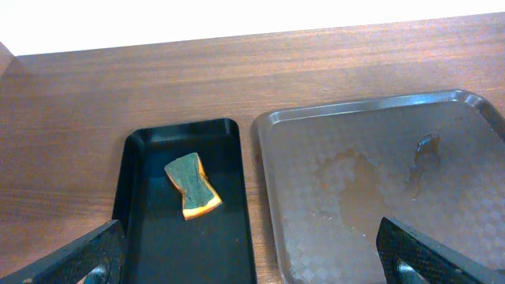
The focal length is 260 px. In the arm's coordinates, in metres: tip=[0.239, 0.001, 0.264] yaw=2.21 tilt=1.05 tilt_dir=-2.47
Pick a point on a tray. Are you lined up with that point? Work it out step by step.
Tray: pixel (195, 251)
Going straight down, the gripper lands: below the picture
Gap right in the picture ≈ -0.094 m
Gap up in the picture ≈ 0.045 m
Picture right, in the arm's axes = (cos(yaw), sin(yaw)) = (cos(2.21), sin(2.21)) = (-0.597, 0.803)
Picture up, in the arm's axes = (-sin(yaw), cos(yaw)) = (-0.803, -0.597)
Move = gap right × picture right + gap up × picture up = -0.094 × (-0.597, 0.803) + 0.045 × (-0.803, -0.597) = (0.020, -0.102) m
New position = tip + move = (0.239, 0.001) + (0.020, -0.102) = (0.259, -0.101) m
Distance to move = √(0.020² + (-0.102)²) = 0.104 m
Lined up (within 0.02 m)? 0.104 ≥ 0.02, so no
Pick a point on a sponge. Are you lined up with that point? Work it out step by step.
Sponge: pixel (185, 169)
Going straight down, the gripper lands: below the picture
Gap right in the picture ≈ -0.117 m
Gap up in the picture ≈ 0.157 m
Picture right, in the arm's axes = (cos(yaw), sin(yaw)) = (cos(2.21), sin(2.21)) = (-0.597, 0.803)
Picture up, in the arm's axes = (-sin(yaw), cos(yaw)) = (-0.803, -0.597)
Move = gap right × picture right + gap up × picture up = -0.117 × (-0.597, 0.803) + 0.157 × (-0.803, -0.597) = (-0.056, -0.188) m
New position = tip + move = (0.239, 0.001) + (-0.056, -0.188) = (0.183, -0.187) m
Distance to move = √((-0.056)² + (-0.188)²) = 0.196 m
Lined up (within 0.02 m)? 0.196 ≥ 0.02, so no
